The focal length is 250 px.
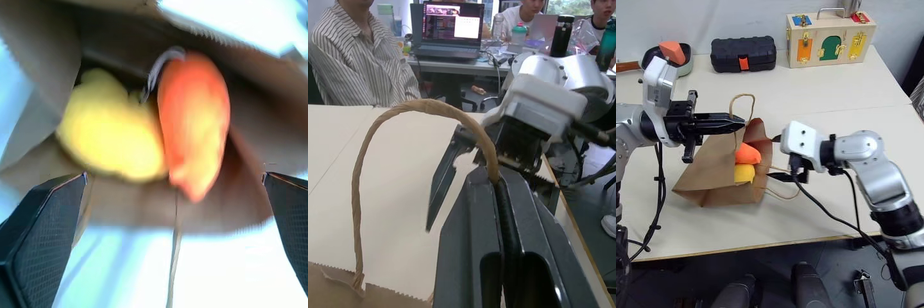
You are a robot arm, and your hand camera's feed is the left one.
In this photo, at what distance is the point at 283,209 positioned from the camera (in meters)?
0.087

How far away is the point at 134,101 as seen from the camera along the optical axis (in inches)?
7.23

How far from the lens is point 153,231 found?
191mm

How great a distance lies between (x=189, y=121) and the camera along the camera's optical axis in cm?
15.8

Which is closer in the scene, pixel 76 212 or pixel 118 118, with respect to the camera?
pixel 76 212

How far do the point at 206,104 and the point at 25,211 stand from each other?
0.123m

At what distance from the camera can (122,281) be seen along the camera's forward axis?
6.86 inches

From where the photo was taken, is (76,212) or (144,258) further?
(144,258)

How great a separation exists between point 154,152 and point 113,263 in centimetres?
8.5

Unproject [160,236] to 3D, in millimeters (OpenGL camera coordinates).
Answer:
(5, -63, -191)

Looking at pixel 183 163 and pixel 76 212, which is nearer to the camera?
pixel 76 212

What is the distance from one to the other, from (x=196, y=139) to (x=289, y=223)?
8.4cm

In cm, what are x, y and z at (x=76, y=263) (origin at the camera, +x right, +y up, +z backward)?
(-5.3, -7.5, -17.2)

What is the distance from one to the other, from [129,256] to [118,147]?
81mm

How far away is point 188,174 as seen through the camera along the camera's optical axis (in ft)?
0.535

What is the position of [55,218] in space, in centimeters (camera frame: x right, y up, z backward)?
(-2.9, -1.9, -7.4)

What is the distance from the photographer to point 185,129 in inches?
6.24

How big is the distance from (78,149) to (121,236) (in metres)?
0.072

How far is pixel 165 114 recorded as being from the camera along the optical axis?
167mm

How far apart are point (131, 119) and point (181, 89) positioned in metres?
0.039

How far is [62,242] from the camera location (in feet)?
0.257
